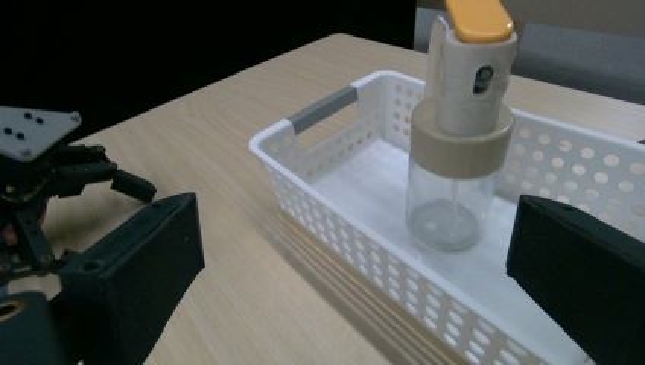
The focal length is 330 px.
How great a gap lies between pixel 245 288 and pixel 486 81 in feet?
0.702

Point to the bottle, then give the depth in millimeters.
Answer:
(455, 137), 190 millimeters

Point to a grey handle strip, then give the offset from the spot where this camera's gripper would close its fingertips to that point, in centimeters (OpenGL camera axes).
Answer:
[324, 110], offset (-0.6, 7.2, -19.0)

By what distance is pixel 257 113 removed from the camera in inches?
18.10

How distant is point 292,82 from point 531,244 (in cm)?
47.7

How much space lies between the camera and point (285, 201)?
0.933ft

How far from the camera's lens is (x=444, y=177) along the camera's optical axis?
8.10 inches

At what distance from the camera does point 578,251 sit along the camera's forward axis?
0.234 feet

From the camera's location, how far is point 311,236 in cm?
28.5

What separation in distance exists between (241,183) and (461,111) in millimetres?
239

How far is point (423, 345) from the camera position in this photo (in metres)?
0.207

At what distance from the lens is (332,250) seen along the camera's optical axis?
0.263 m

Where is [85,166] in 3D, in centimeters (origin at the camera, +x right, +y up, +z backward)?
(-21.8, 1.5, -30.3)

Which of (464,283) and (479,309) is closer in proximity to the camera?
(479,309)

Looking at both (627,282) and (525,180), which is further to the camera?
(525,180)

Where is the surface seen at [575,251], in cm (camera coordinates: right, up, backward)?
(5.6, -1.5, -7.2)

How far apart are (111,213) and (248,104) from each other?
9.19 inches

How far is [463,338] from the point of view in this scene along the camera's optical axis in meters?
0.179

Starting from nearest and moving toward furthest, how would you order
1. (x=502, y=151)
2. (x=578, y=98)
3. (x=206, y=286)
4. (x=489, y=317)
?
(x=489, y=317), (x=502, y=151), (x=206, y=286), (x=578, y=98)
